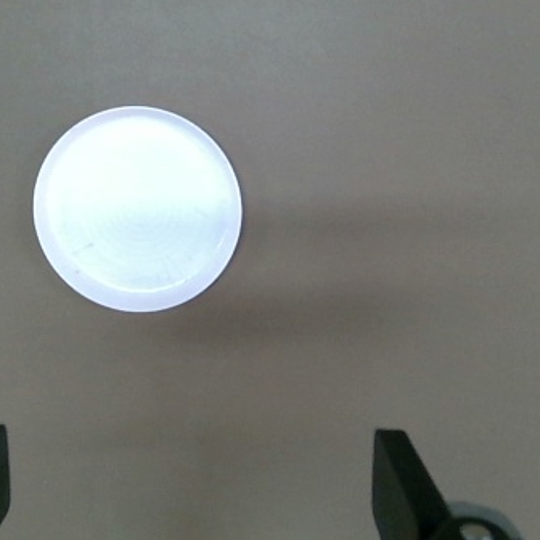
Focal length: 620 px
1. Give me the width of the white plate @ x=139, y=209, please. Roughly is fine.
18 cm
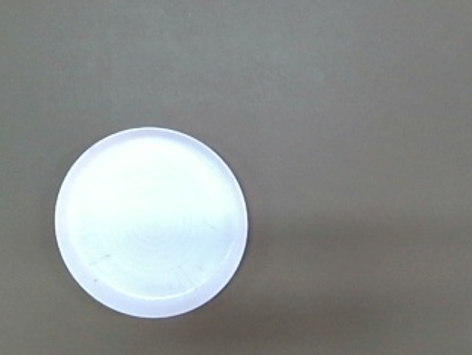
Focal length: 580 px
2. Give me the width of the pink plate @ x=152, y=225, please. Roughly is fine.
18 cm
